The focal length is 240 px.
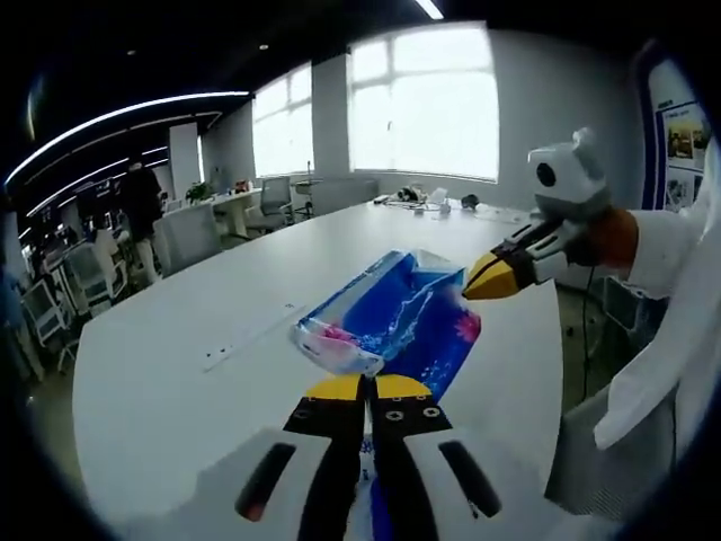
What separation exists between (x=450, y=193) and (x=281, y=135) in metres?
2.87

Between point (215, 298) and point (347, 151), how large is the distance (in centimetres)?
260.7

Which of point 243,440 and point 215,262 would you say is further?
point 215,262

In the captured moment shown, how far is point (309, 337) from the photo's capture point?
13.8 cm

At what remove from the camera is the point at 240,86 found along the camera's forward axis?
2957 millimetres

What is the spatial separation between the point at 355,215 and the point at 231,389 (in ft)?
3.63

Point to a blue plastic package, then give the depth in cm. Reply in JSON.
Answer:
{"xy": [394, 321], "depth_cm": 15.2}

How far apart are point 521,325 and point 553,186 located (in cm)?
38.7

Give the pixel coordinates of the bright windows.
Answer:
[423,103]

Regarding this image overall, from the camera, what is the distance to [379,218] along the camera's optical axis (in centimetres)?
124.0

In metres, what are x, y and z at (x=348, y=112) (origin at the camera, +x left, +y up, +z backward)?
(0.232, 1.899, -2.436)

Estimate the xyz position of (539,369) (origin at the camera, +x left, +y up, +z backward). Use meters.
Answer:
(-0.315, -0.185, -0.324)

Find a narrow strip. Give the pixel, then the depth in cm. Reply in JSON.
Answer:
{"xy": [242, 337], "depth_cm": 44.1}

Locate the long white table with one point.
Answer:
(169,372)

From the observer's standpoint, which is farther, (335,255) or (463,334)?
(335,255)

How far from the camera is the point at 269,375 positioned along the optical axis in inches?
14.00

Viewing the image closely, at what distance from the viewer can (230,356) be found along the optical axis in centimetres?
38.8

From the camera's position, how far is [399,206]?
148.1 cm

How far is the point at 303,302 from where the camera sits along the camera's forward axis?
559 millimetres

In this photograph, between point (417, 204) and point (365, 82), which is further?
point (365, 82)

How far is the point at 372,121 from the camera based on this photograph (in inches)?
93.57
